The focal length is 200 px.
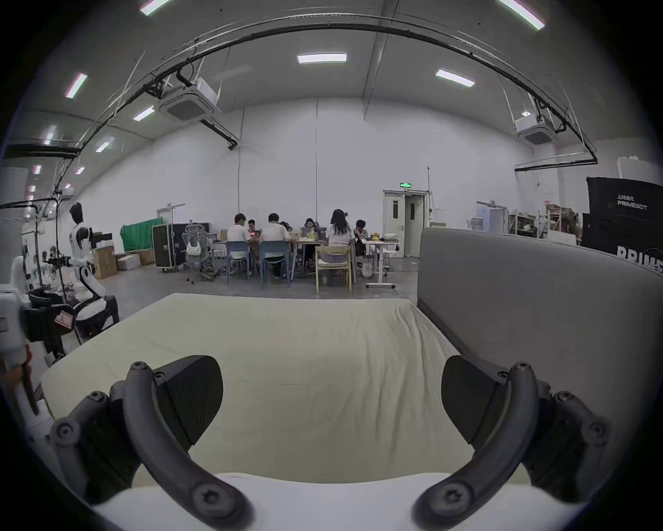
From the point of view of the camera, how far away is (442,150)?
17.614ft

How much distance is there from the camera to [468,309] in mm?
673

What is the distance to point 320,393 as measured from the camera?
0.548m

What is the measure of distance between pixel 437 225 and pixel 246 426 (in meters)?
6.748

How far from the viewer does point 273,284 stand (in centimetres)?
345.6

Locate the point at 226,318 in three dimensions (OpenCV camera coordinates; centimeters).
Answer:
(-62.0, 31.1, 103.6)

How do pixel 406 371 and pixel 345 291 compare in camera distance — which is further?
pixel 345 291

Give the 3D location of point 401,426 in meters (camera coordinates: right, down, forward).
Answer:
(0.191, 0.438, 0.397)

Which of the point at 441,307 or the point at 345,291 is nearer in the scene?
the point at 441,307

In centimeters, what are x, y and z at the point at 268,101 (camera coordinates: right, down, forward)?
(-215.3, -564.0, 496.2)

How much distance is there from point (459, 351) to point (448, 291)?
0.296 m

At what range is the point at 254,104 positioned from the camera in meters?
5.017

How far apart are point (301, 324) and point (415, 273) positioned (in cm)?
391.7

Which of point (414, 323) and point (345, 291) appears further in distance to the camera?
point (345, 291)

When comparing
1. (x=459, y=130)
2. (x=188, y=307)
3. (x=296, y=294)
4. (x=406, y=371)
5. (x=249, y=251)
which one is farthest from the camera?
(x=459, y=130)

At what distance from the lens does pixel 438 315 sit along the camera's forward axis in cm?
93.9

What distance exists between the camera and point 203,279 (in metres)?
3.616

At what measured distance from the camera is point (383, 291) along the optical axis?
120.03 inches

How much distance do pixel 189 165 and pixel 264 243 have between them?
5.957 metres

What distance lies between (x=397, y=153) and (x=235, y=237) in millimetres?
5430

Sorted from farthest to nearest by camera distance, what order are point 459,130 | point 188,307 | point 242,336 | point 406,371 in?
point 459,130
point 188,307
point 242,336
point 406,371

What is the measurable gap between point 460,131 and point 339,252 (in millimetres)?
7042

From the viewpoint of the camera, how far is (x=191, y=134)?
518.5 cm
